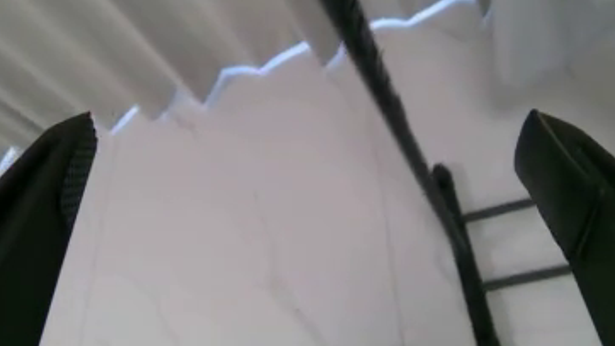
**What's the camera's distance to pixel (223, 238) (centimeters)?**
137

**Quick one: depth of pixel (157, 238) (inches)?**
57

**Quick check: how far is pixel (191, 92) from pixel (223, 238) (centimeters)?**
47

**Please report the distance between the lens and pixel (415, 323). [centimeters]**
110

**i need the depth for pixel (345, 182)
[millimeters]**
1315

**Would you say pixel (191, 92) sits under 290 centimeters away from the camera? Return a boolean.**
true

